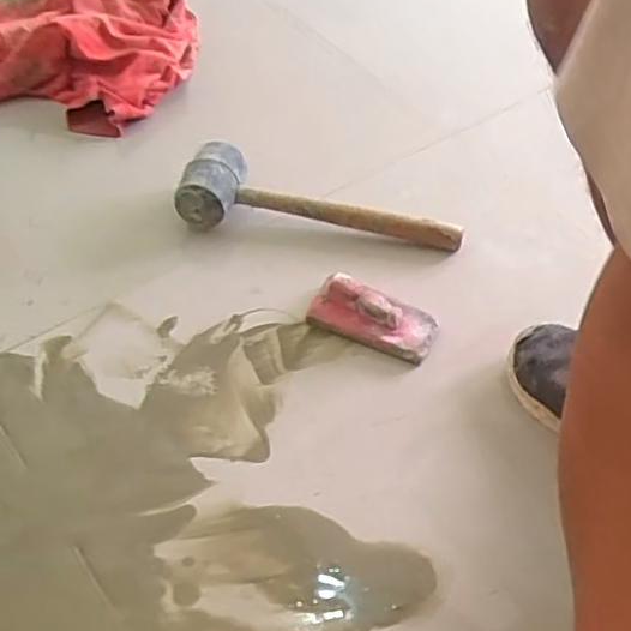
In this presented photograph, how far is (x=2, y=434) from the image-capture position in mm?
613

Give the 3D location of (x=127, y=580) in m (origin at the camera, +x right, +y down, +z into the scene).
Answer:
(-0.139, 0.197, 0.538)

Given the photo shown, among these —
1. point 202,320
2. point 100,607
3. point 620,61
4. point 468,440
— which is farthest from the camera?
point 202,320

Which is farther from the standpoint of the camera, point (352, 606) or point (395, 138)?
point (395, 138)

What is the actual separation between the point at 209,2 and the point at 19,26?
329 mm

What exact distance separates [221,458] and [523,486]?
0.25 metres

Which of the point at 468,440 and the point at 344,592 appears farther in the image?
the point at 468,440

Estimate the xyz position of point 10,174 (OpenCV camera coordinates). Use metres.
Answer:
(-0.329, -0.151, 0.819)

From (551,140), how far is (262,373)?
1.525 feet

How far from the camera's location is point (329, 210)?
0.76 meters

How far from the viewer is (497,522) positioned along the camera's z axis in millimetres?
568

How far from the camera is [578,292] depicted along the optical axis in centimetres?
70.8

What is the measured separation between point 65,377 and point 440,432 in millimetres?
335

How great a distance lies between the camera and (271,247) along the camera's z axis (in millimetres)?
772

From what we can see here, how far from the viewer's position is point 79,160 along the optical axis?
2.769 ft

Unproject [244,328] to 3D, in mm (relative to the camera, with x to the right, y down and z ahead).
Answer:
(-67, 13, 693)

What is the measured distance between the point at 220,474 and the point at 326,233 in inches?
11.44

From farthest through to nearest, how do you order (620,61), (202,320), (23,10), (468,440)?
(23,10), (202,320), (468,440), (620,61)

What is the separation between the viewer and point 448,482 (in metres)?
0.59

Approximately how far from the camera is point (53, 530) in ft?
1.84

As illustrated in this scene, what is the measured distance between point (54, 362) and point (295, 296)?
8.98 inches

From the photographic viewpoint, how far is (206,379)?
0.65 m

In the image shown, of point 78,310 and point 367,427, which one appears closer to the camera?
point 367,427
